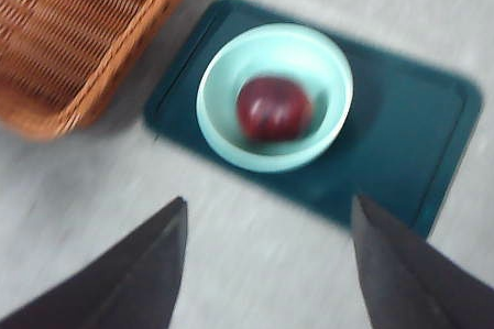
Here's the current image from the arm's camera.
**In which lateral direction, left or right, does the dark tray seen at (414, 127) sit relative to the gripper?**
right

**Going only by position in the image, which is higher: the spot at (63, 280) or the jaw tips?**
The jaw tips.

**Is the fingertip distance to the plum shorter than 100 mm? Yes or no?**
No.

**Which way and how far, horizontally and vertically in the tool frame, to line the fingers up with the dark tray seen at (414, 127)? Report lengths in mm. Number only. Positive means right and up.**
(122, -103)

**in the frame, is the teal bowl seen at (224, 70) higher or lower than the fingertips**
Higher.

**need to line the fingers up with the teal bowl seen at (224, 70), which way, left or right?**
left

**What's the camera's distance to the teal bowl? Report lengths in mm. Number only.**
413

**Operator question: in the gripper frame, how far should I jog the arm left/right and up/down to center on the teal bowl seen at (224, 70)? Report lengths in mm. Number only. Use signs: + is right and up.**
(-36, -60)

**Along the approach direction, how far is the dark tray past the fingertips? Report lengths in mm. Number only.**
269

